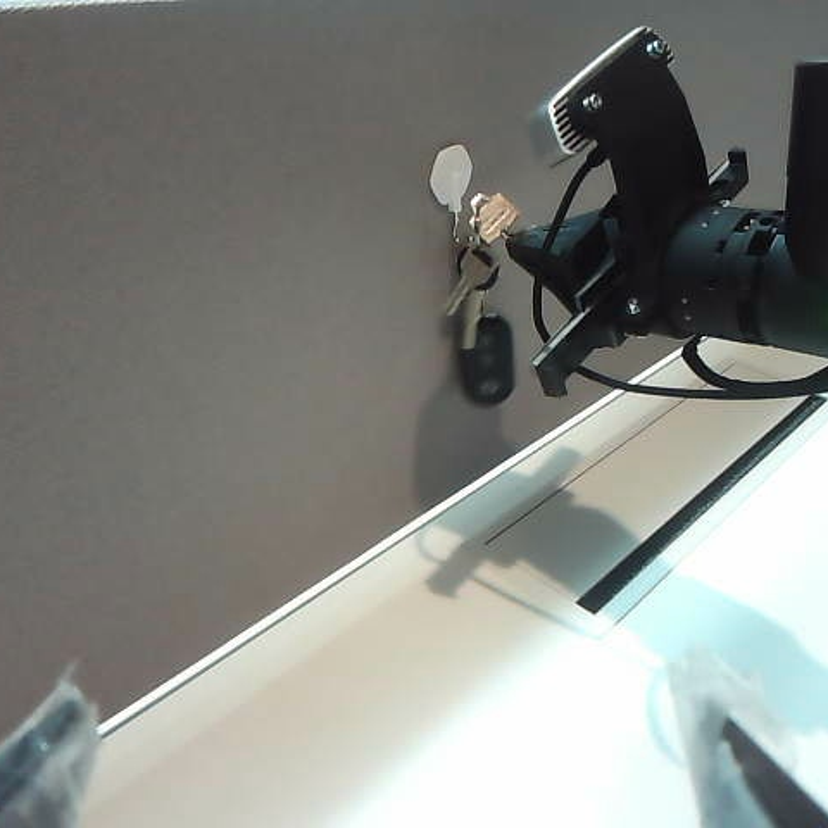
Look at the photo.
The sideways correction needed to align the end effector with the black fob located at (485,363) is 2.1 centimeters to the right.
The gripper's remaining advance to be level with the hook located at (451,173) is 37.0 centimeters.
